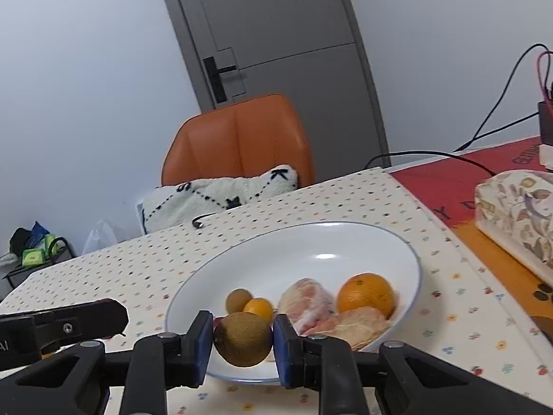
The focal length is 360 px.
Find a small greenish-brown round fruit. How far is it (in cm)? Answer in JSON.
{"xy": [241, 334], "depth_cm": 12.3}
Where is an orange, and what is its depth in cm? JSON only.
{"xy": [366, 289], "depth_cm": 23.0}
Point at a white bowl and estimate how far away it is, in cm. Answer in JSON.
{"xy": [329, 252], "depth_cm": 33.1}
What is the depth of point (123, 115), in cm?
167.0
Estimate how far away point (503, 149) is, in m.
0.484
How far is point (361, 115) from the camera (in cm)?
167.0
